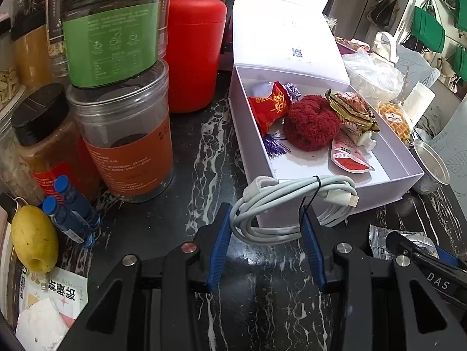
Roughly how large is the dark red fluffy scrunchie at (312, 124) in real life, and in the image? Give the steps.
Physical size ≈ 6.7 cm
Opposite edges: (295, 102), (325, 147)
Apparent size = √((325 − 295)² + (147 − 102)²) = 54 px
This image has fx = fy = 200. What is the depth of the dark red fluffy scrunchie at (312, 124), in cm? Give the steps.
Distance from the camera = focal length × physical size / apparent size = 200 × 6.7 / 54 = 24.8 cm
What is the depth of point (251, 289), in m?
0.139
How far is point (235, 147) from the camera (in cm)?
24.5
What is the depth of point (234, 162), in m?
0.229
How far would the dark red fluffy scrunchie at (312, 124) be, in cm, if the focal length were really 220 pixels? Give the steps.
Distance from the camera = focal length × physical size / apparent size = 220 × 6.7 / 54 = 27.3 cm
